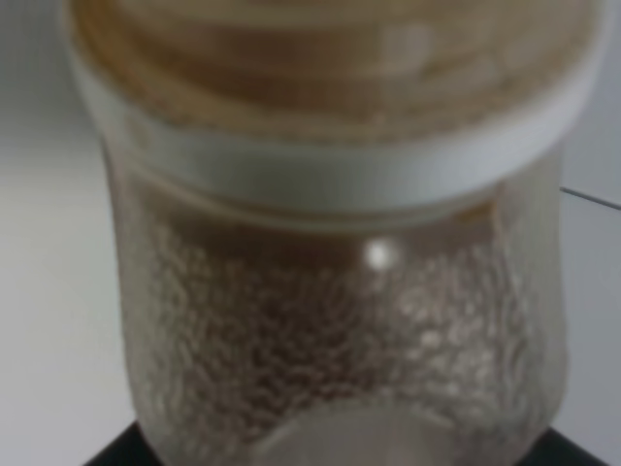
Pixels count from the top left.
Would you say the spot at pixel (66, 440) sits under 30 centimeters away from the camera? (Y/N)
Y
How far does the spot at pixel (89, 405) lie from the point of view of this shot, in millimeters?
240 millimeters
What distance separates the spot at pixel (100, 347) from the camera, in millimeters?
233 millimeters
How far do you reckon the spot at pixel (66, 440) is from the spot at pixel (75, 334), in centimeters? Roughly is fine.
5 centimeters
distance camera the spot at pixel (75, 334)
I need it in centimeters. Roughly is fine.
22 centimeters
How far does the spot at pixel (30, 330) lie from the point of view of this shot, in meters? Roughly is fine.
0.20 meters
